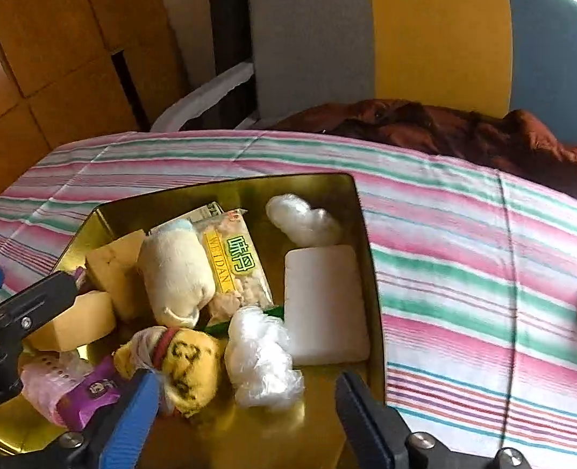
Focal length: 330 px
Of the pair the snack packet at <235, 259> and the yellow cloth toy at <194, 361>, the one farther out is the snack packet.
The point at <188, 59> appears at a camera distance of 51.4 inches.
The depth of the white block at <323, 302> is 9.1 inches.
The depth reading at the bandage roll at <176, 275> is 8.5 inches.
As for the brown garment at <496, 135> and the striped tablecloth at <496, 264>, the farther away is the brown garment.
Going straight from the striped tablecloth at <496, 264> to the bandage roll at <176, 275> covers 10.9 inches.
